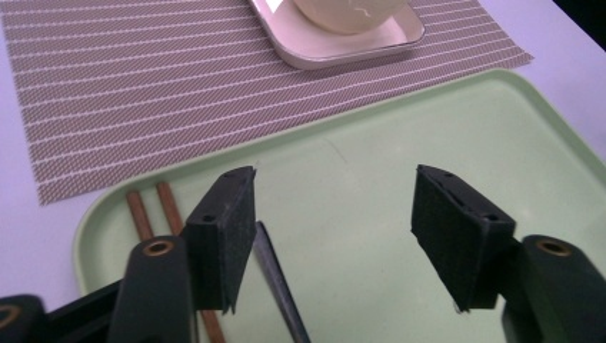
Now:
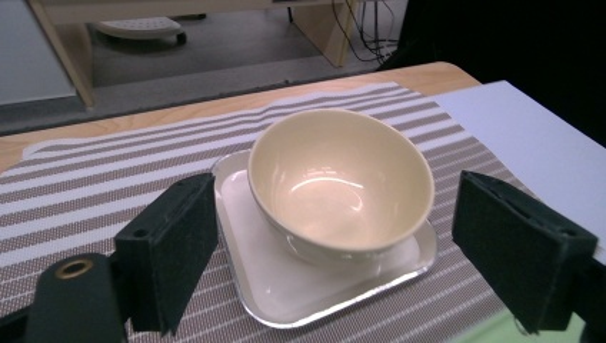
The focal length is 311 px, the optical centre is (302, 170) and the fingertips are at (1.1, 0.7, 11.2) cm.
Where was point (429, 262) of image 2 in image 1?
[416, 38]
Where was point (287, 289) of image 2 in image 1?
[306, 38]
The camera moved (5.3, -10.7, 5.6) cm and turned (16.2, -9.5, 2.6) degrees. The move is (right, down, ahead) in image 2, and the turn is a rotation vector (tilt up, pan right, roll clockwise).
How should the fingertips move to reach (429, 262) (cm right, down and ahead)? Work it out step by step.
In image 1: (416, 38)
Lens distortion: small
With the camera's turn undone = (416, 38) rotated by (-16.2, 9.5, -2.6) degrees = (463, 121)
Parallax in y = 121 - 262 = -141 px
Pixels from centre = 121 - 170 = -49 px
Depth = (focal length * move down - pixels from centre * move ahead) / parallax = (311 * (-10.7) - (-49) * 5.6) / (-141) = (-3327.7 - (-274.4)) / (-141) = -3053.3 / (-141) = 21.7 cm
Right of the camera = (x - centre x) * depth / focal length = (429 - 302) * 21.7 / 311 = 8.9 cm
Down from the camera = (y - centre y) * depth / focal length = (262 - 170) * 21.7 / 311 = 6.4 cm
Offset = (right, down, depth) - fingertips = (8.9, 6.4, 21.7) - (1.1, 0.7, 11.2) = (7.8, 5.7, 10.5) cm
Is that point where the fingertips would close? no
